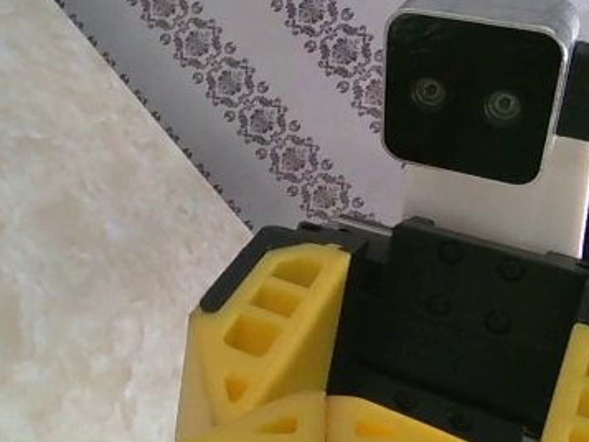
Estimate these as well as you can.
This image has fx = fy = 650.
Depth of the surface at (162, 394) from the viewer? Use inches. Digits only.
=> 20.4
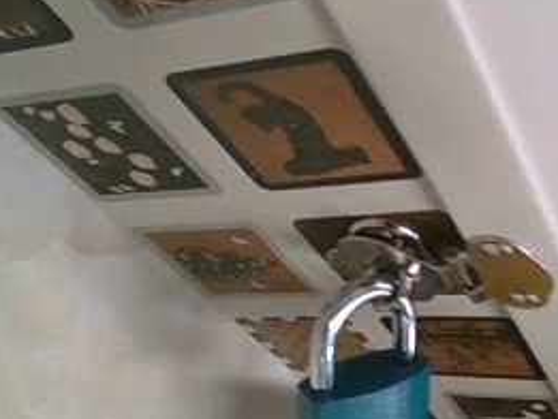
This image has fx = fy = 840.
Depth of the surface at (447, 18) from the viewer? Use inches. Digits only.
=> 3.6
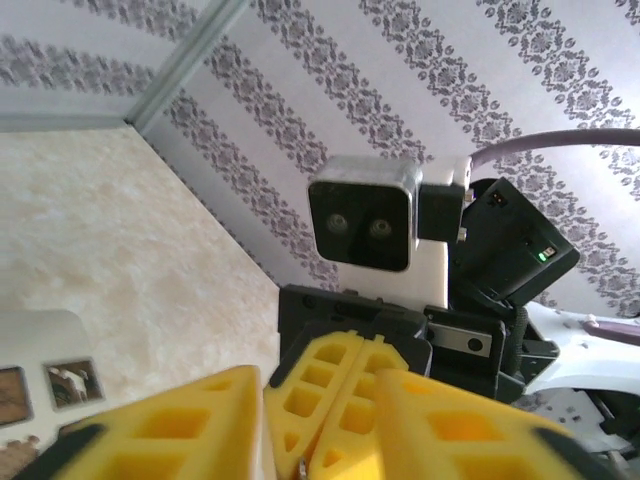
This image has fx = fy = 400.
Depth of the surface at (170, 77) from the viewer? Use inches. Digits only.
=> 29.5
